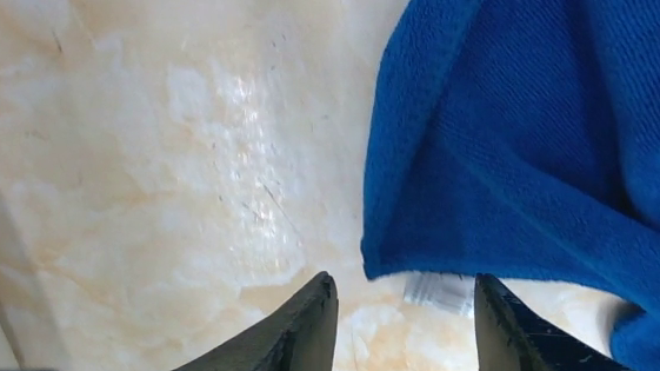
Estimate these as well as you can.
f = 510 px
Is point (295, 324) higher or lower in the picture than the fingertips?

Lower.

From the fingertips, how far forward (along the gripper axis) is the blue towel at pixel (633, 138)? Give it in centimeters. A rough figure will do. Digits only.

2

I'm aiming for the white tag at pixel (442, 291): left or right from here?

right

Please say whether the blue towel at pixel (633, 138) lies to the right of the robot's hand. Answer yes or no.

Yes.

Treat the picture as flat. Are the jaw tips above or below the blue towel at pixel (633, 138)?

Below.

